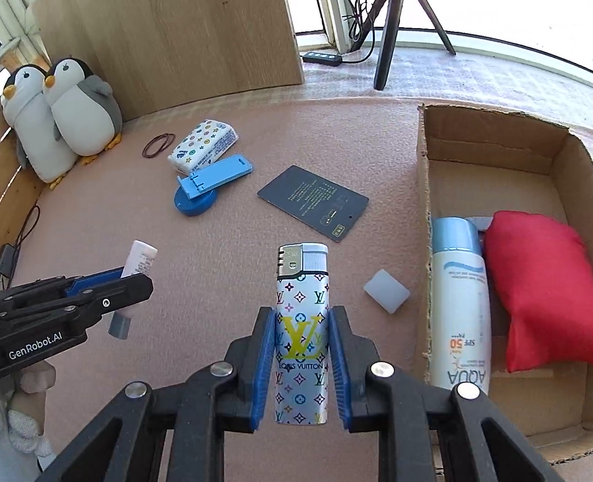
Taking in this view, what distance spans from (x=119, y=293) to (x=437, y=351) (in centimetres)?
19.0

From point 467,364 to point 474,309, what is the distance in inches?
1.37

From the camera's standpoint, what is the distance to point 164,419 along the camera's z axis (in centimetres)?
6.1

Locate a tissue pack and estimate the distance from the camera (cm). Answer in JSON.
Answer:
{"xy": [203, 146], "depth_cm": 30.1}

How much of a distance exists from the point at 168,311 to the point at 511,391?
0.956 feet

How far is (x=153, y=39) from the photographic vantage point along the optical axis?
0.337m

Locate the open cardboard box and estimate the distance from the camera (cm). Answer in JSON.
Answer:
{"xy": [426, 199], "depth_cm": 16.0}

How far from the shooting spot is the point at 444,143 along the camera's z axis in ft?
0.745

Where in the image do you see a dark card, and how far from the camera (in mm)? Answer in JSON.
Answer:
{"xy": [314, 208], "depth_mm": 254}

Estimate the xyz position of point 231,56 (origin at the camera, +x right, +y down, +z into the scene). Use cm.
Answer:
(-9.8, -27.6, 35.4)

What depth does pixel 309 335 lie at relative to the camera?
0.348ft

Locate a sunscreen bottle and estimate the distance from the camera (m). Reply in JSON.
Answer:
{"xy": [461, 300], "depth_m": 0.152}

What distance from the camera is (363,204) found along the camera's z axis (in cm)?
24.2

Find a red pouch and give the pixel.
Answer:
(544, 291)

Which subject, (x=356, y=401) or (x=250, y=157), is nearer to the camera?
(x=356, y=401)

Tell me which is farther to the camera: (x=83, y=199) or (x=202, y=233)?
(x=83, y=199)

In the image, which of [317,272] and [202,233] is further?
[202,233]

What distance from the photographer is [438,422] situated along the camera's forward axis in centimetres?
6.0

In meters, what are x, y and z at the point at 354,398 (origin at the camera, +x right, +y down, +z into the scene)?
(0.015, 0.043, 0.068)

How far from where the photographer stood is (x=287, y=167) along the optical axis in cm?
29.0

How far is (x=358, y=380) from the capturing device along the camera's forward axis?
0.239 feet

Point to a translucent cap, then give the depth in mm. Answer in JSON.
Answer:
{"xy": [386, 292], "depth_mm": 196}

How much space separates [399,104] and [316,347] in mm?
311
